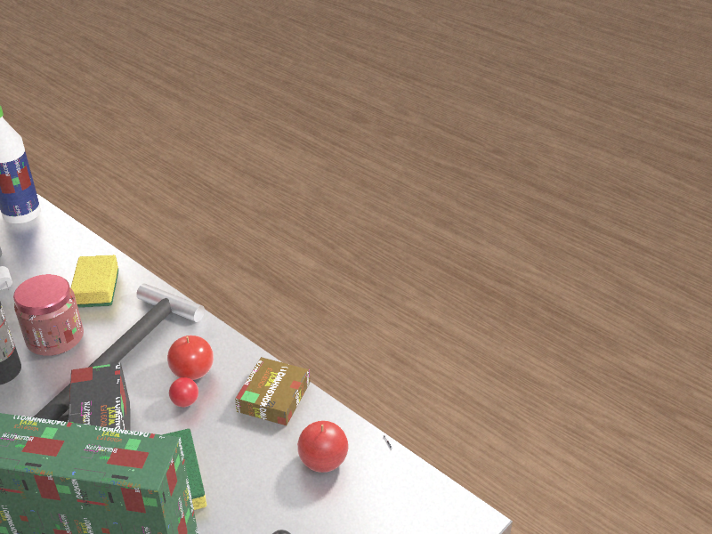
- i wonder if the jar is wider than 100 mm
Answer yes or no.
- No.
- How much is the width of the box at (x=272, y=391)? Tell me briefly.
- The breadth of the box at (x=272, y=391) is about 79 mm.
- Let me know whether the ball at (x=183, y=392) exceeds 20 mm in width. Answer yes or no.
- Yes.
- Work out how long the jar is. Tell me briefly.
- Taking its longest dimension, the jar measures about 115 mm.
